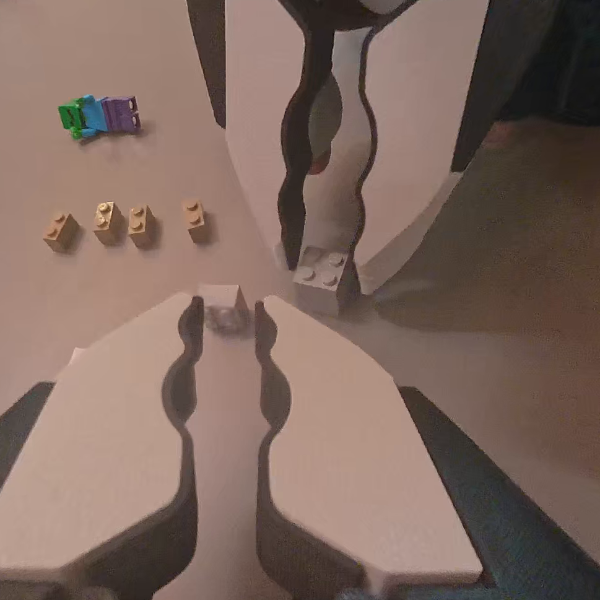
* **sensor-to-pixel (522, 363) distance:** 17.9 cm
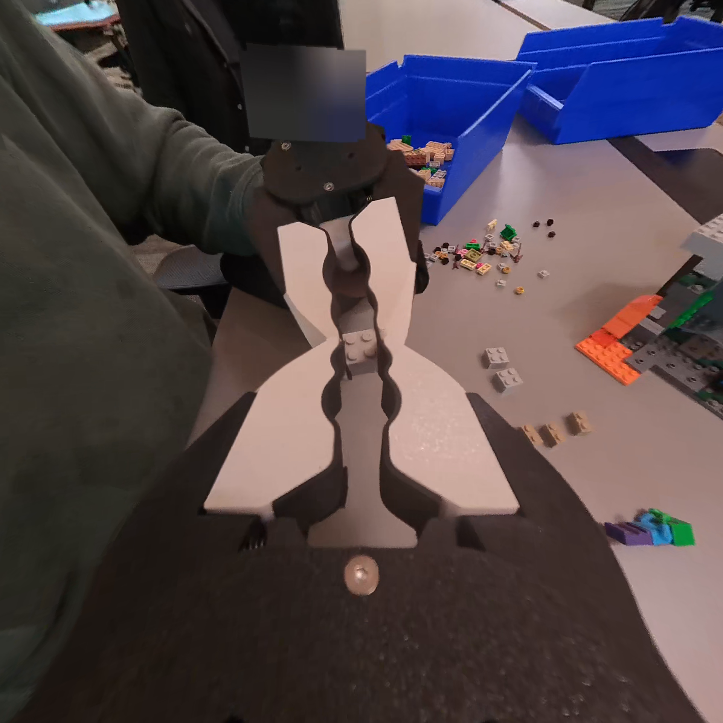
* **sensor-to-pixel (652, 380) distance:** 25.1 cm
